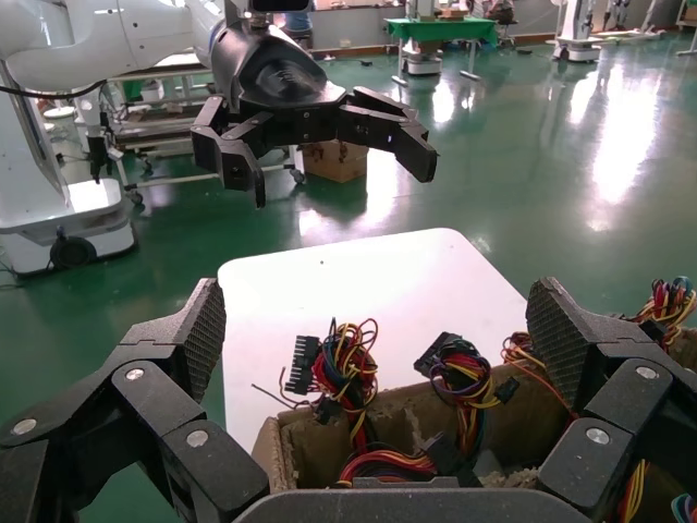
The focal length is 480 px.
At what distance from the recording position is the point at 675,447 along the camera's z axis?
0.309 feet

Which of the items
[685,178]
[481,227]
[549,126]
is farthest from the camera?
[549,126]

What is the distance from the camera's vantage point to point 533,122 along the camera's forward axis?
12.558 ft

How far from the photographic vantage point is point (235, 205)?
262.3cm

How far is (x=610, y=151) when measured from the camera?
10.862 ft

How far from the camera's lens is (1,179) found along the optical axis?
5.616 ft

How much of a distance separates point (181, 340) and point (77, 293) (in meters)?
2.110

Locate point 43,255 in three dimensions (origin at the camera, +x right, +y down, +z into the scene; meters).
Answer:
(-1.295, -0.025, 1.977)

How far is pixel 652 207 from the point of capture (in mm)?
2628

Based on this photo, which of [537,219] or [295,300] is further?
[537,219]

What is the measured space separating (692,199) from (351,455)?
3074 mm

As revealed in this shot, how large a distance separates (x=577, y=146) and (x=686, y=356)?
3376 mm

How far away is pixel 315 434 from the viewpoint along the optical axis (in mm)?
370

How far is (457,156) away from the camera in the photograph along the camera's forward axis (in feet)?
10.716

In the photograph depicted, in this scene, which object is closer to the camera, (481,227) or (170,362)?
(170,362)

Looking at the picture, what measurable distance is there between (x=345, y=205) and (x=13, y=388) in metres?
1.723

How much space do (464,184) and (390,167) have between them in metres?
0.501

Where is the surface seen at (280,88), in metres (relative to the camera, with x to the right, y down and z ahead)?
(-0.052, -0.132, 0.363)

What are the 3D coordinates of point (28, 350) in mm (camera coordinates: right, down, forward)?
(-1131, 314, 1644)

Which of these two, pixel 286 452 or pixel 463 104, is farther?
pixel 463 104

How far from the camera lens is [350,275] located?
0.978 m

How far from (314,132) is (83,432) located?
1.031 feet

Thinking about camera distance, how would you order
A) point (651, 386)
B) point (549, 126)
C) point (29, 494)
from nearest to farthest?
point (29, 494)
point (651, 386)
point (549, 126)
